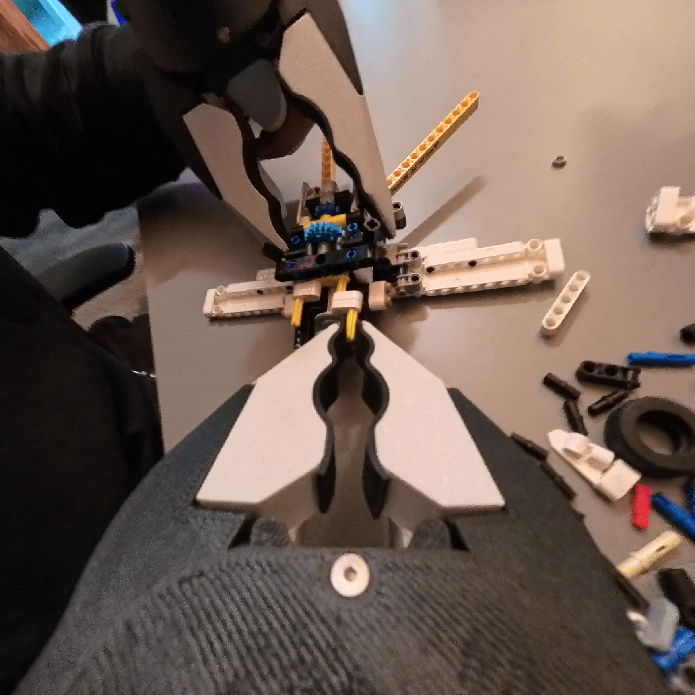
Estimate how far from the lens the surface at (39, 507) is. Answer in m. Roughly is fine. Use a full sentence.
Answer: The surface at (39, 507) is at a depth of 0.20 meters.
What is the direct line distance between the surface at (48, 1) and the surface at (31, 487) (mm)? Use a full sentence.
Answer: The distance of the surface at (48, 1) from the surface at (31, 487) is about 4970 millimeters.
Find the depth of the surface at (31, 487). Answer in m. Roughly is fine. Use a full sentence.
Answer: The z-distance from the camera to the surface at (31, 487) is 0.20 meters.
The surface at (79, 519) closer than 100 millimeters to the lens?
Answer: No.
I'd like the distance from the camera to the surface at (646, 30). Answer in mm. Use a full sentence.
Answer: The distance between the lens and the surface at (646, 30) is 255 millimeters.
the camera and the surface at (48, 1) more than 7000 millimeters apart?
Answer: No.
